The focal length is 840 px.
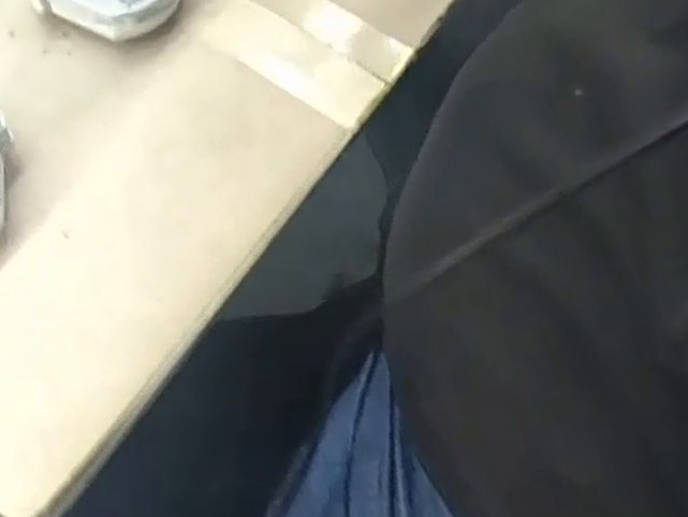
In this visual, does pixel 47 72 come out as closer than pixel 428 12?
Yes

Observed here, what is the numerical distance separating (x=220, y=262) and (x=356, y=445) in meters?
0.175

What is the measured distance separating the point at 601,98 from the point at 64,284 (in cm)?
21.7

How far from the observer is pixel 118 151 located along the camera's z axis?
349 millimetres

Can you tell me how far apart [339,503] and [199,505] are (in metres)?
0.099

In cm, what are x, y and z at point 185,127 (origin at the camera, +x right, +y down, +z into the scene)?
(-6.9, -5.7, 35.9)

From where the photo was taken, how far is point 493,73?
358mm

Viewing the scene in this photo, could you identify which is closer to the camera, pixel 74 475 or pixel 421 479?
pixel 74 475

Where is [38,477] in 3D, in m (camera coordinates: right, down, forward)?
(-0.105, 0.076, 0.287)

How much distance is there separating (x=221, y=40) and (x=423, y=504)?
265 millimetres

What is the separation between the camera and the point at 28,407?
29.8 centimetres

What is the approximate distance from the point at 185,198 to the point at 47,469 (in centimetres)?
11.9

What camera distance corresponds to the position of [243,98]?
0.369 metres

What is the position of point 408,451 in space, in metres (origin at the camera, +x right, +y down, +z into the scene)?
(0.033, 0.102, 0.470)

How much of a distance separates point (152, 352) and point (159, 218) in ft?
0.190

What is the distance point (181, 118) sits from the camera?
1.181ft

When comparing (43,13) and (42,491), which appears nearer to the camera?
(42,491)

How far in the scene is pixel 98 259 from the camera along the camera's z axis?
33.0 cm

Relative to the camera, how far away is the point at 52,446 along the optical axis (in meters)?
0.293

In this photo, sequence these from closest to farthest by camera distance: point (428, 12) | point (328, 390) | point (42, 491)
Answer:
point (42, 491) < point (428, 12) < point (328, 390)

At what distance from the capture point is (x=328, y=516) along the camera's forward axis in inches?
18.39

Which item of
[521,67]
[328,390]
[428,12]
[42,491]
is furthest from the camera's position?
[328,390]

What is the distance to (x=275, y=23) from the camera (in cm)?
38.2
